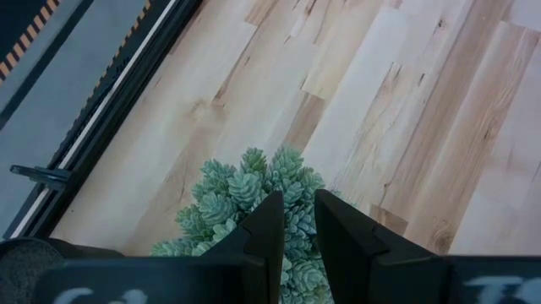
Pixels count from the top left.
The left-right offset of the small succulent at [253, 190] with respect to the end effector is 0.023 meters left.
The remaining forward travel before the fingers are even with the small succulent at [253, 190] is 0.064 meters.
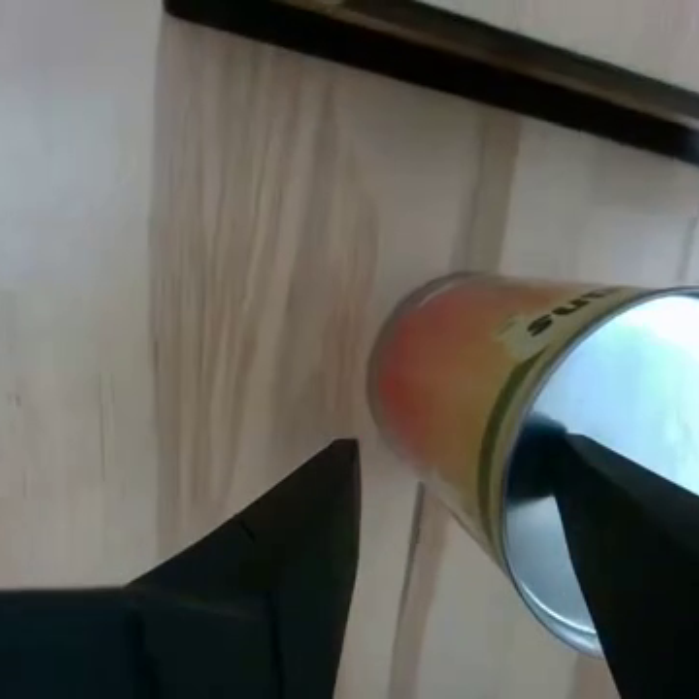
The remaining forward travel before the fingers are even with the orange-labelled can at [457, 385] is 0.019 meters.
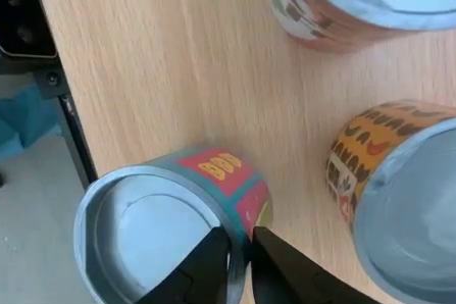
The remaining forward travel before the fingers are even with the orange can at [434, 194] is 0.006 meters.
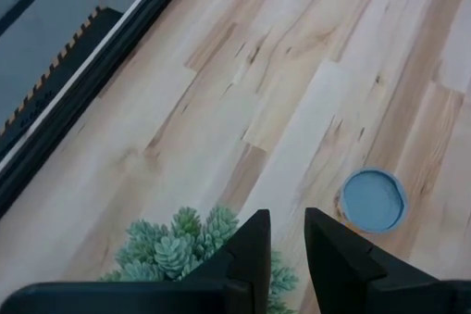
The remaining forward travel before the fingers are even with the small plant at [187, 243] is 0.066 meters.
